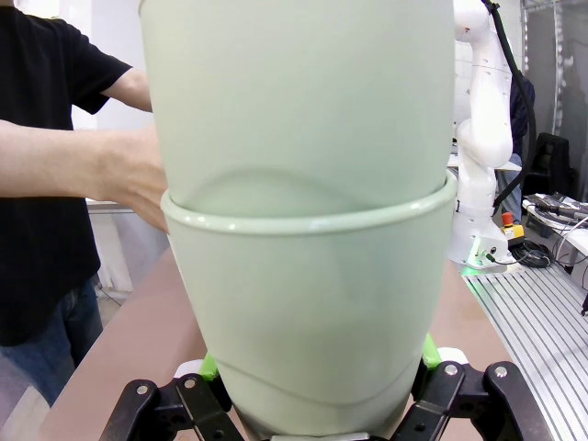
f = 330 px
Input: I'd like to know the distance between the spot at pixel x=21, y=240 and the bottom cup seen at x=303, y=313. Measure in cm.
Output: approx 61.9 cm
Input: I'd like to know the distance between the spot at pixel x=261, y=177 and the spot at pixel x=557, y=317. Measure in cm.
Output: approx 88.2 cm
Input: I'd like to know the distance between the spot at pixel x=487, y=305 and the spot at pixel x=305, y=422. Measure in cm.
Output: approx 78.2 cm
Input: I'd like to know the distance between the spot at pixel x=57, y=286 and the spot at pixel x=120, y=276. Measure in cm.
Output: approx 163.2 cm
